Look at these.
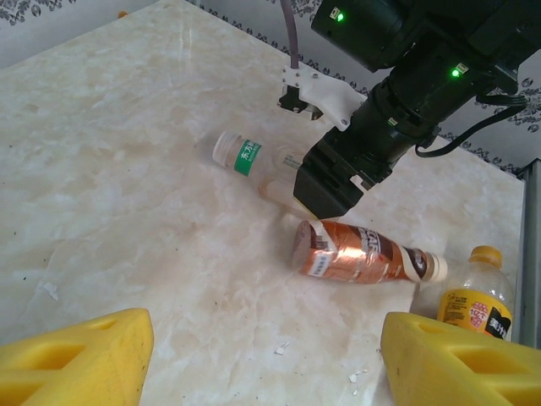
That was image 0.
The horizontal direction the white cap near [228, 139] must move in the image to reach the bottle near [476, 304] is right.
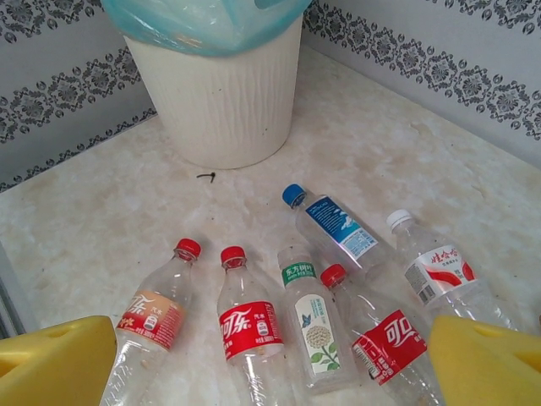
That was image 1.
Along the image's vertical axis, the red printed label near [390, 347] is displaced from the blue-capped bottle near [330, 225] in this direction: down.
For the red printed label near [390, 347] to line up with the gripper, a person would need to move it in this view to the left.
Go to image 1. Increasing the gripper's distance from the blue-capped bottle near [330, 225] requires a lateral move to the left.
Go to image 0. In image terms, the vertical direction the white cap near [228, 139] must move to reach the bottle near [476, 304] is down.
